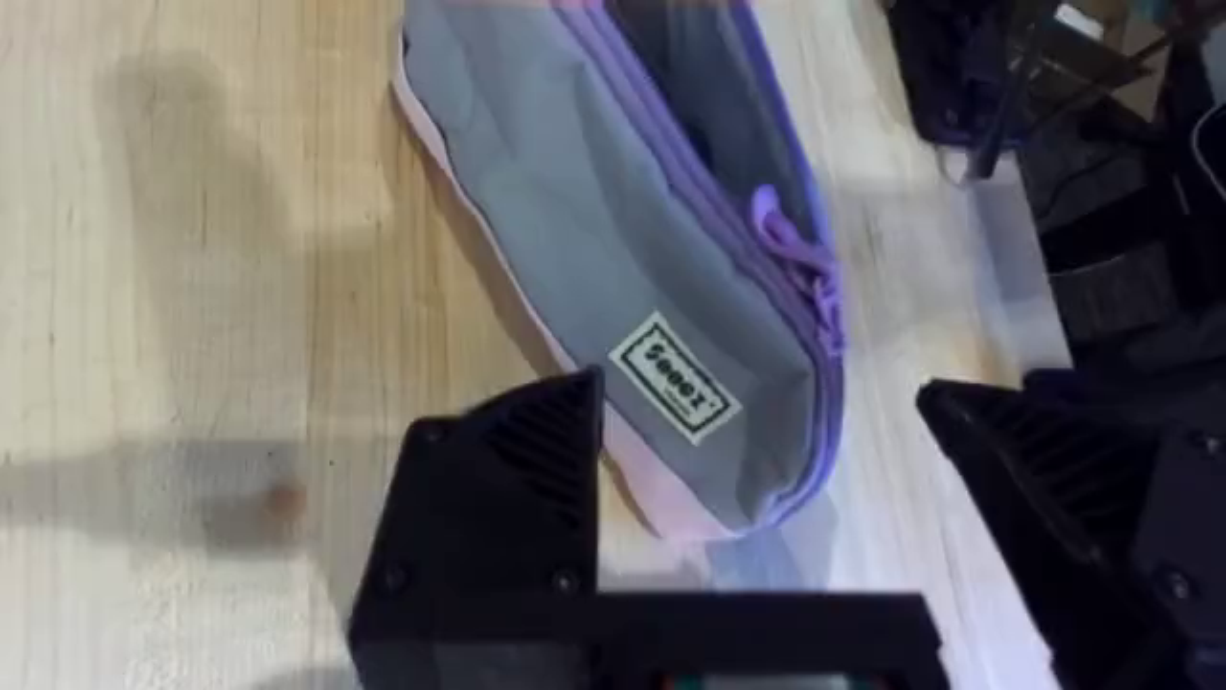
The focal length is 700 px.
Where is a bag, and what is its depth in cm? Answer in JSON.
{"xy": [633, 179], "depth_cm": 18.6}
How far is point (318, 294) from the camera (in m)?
0.232
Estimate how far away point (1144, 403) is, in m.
0.300
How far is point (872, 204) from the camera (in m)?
0.336
